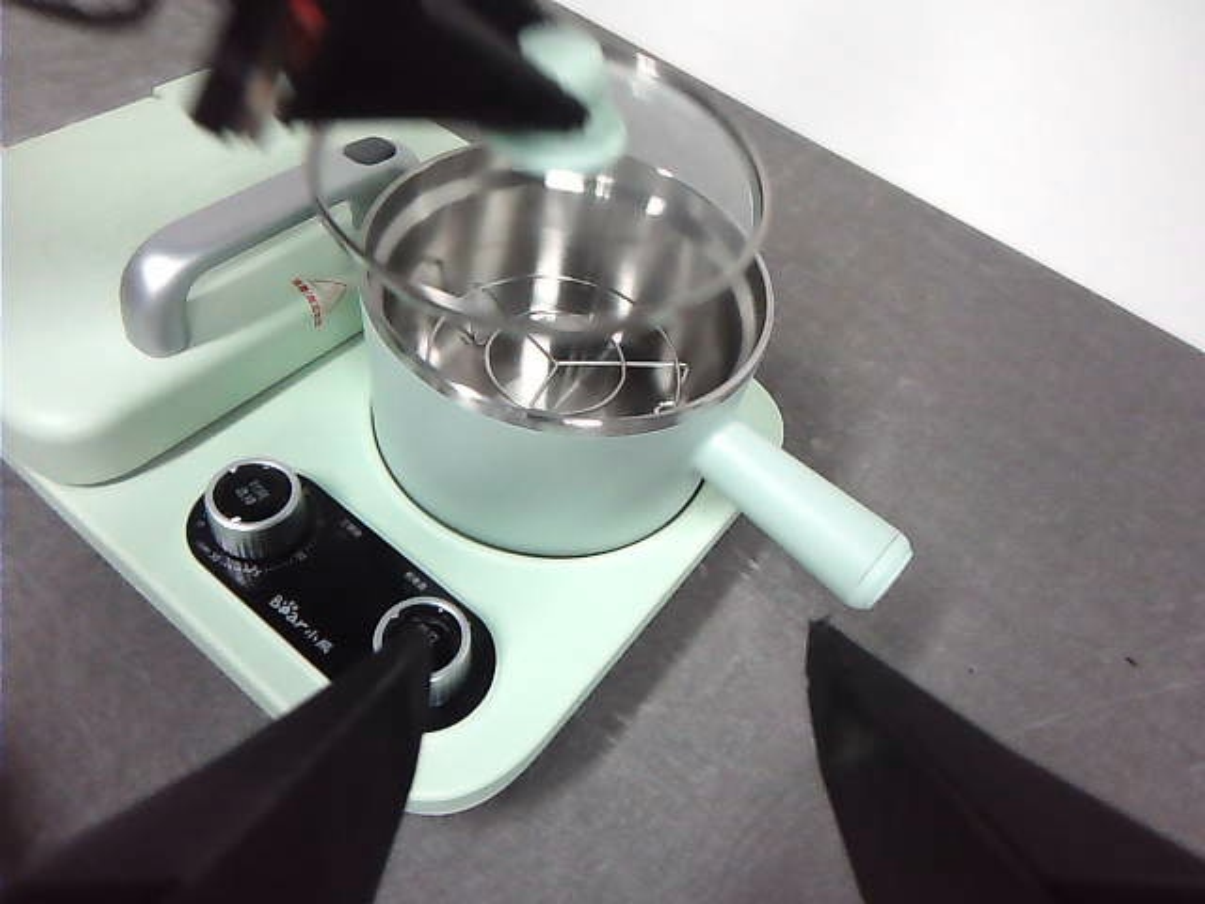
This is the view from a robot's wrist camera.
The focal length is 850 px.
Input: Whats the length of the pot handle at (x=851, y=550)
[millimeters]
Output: 80 mm
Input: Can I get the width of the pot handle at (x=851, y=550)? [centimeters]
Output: 2.8 cm
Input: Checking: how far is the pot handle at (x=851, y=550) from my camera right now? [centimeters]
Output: 29.1 cm
